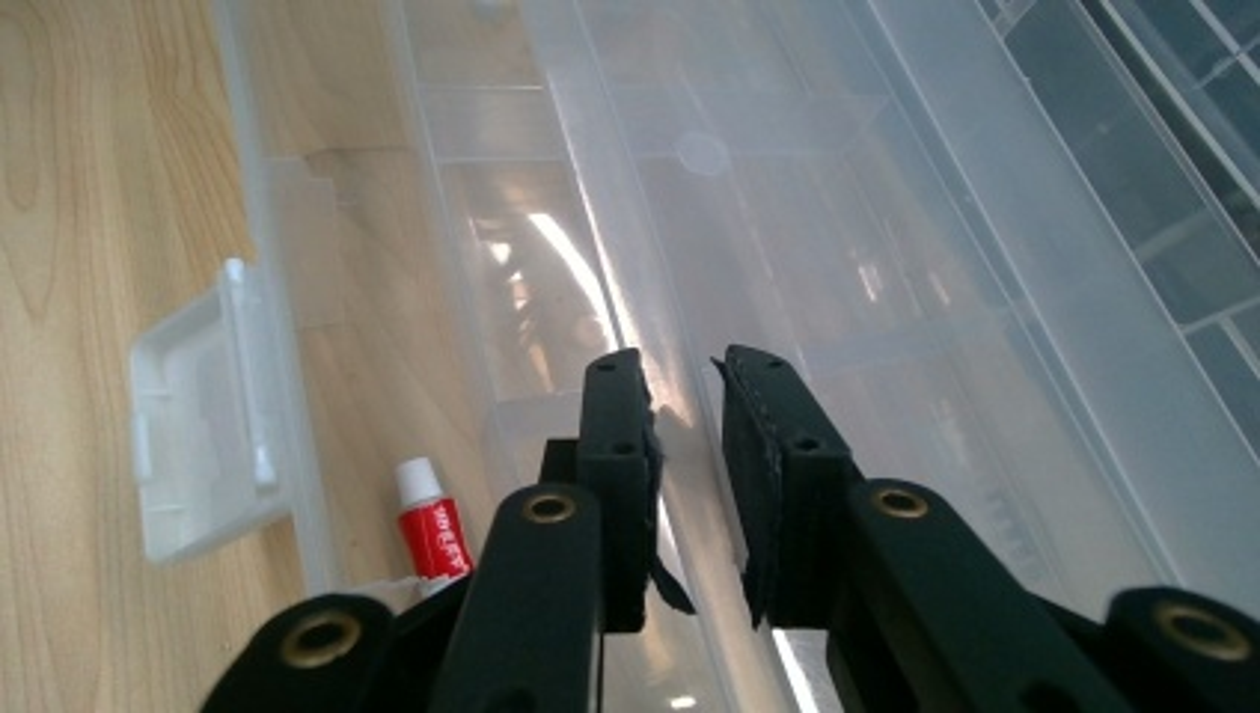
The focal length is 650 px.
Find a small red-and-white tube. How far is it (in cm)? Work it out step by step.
Location: (435, 536)
Opposite edges: (401, 532), (454, 514)
Size in pixels = sqrt((454 - 401)**2 + (532 - 514)**2) = 56 px
Physical size ~ 2.0 cm
Distance = focal length * physical size / size in pixels = 650 * 2.0 / 56 = 23.2 cm
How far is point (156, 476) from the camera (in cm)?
17.5
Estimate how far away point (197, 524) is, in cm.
17.1
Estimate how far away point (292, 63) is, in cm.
32.0
